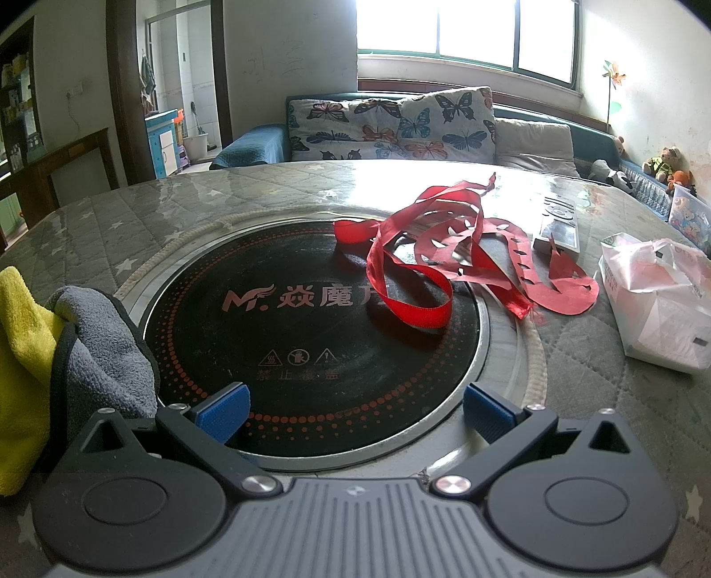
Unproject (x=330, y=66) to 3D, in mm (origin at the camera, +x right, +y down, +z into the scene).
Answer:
(-136, -1375, 1490)

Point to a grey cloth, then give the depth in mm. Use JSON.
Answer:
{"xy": [102, 343], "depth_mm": 145}

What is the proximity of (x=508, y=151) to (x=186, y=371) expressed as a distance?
6.295ft

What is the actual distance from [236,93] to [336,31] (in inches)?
26.64

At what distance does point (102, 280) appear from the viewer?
22.9cm

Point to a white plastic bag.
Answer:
(658, 303)

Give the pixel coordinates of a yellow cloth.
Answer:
(22, 356)

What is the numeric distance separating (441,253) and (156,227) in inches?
11.50

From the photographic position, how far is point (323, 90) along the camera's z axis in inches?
61.51

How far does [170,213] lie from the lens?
334mm

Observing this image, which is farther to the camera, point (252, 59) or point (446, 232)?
point (252, 59)

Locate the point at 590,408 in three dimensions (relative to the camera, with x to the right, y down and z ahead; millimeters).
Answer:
(120, 50, 132)

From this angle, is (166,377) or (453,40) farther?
(453,40)

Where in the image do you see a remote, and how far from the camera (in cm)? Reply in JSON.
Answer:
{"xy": [558, 222], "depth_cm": 26.2}

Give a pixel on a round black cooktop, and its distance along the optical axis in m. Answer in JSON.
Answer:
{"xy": [289, 338], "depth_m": 0.184}

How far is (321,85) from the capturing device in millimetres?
1547

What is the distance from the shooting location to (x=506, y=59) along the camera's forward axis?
1.929 m

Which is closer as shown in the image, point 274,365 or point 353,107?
point 274,365

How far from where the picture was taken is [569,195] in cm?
38.8

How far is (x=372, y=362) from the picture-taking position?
0.560 feet

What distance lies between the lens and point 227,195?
0.364 meters

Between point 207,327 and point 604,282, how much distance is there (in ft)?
0.940
